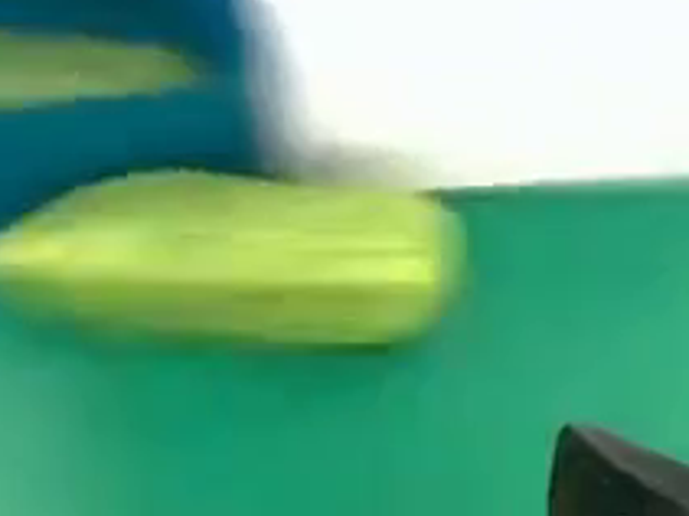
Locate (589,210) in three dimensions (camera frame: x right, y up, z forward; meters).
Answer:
(0.071, 0.014, 0.338)

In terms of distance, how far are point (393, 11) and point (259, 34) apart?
37 millimetres

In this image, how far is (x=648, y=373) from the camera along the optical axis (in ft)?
1.02

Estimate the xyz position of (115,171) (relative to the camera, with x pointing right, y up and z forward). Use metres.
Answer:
(-0.065, 0.024, 0.292)

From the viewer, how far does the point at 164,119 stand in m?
0.28

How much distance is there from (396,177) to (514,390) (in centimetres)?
7.2

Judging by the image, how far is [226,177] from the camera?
298 millimetres

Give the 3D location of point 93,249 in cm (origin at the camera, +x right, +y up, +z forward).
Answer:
(-6.9, 0.2, 28.1)

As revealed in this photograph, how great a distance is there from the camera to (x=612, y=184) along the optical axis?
344 mm

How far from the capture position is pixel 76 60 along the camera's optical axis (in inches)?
11.89

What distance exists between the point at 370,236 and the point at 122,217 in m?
0.07

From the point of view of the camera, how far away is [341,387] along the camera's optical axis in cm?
29.5

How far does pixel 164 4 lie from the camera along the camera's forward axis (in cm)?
37.8

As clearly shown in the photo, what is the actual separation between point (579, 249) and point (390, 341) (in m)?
0.07

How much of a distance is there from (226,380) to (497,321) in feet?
0.26

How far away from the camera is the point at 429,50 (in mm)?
289

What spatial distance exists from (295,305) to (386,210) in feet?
0.12

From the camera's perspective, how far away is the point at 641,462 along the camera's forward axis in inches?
4.01
